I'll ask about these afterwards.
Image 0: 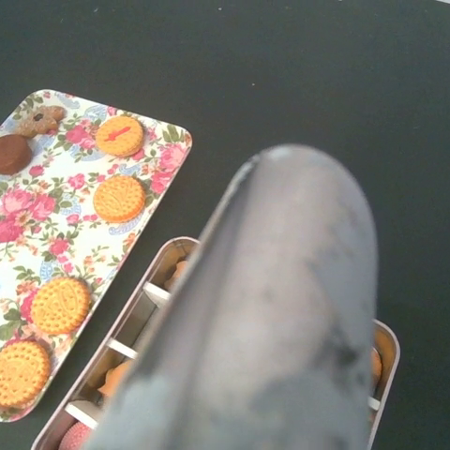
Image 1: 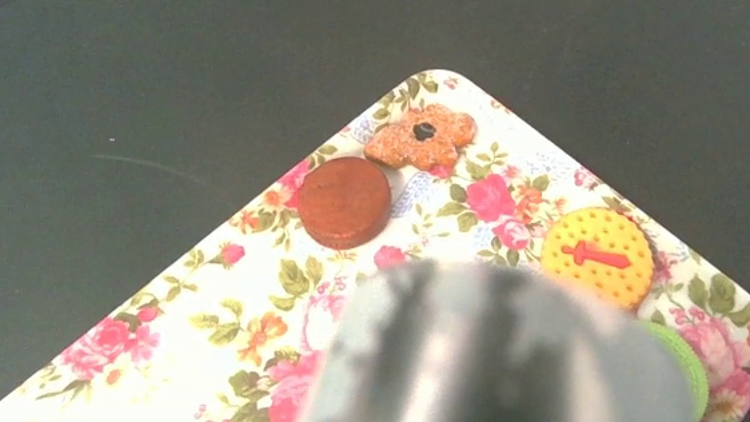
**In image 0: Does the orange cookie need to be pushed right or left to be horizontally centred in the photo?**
right

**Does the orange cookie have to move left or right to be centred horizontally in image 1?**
left

